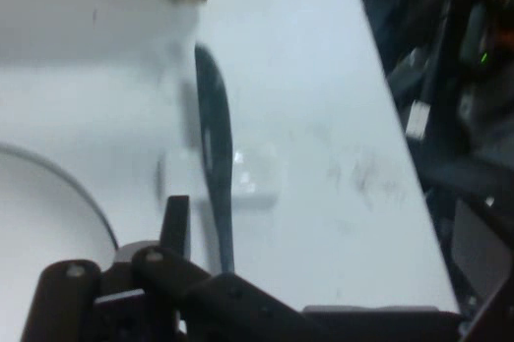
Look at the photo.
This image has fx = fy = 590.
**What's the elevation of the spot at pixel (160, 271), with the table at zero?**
Roughly 227 millimetres.

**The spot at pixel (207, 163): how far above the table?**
Roughly 19 millimetres.

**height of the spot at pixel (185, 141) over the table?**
Roughly 0 millimetres.

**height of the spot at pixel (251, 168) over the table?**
Roughly 16 millimetres.

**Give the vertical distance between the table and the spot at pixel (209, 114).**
Roughly 25 millimetres.

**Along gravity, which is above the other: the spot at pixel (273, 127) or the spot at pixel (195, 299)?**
The spot at pixel (195, 299).

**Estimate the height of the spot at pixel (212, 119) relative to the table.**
Roughly 25 millimetres.

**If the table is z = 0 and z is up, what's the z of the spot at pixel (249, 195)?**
Roughly 15 millimetres.

